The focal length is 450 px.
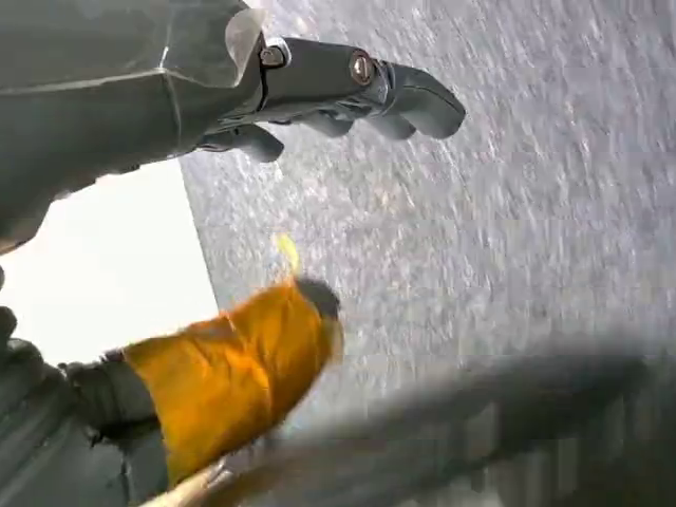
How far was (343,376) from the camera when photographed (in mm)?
941

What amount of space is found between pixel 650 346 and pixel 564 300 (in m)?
0.109

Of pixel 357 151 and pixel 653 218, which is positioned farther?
pixel 357 151

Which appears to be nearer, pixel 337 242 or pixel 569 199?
pixel 569 199

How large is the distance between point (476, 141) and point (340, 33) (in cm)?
33.7

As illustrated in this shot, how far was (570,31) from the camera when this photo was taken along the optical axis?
0.570 meters

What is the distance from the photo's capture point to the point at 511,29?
0.624 metres

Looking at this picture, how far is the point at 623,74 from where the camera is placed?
0.533 meters

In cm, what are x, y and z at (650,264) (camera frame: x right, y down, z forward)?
(36.4, 1.3, 52.5)

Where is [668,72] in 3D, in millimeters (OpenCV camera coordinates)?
(366, -201, 500)

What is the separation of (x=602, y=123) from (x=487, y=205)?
18.4 centimetres

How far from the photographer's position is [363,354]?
2.918 feet

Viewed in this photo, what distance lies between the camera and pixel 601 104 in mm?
554

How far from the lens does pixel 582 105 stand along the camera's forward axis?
571mm

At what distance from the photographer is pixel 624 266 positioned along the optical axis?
0.545 metres

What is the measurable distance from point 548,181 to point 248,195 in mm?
751

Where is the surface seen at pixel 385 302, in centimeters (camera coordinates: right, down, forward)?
(8.6, 9.1, 83.9)

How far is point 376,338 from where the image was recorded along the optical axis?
0.864 metres

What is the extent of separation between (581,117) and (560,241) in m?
0.160

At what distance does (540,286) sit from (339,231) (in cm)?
41.0

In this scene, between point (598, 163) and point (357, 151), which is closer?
point (598, 163)
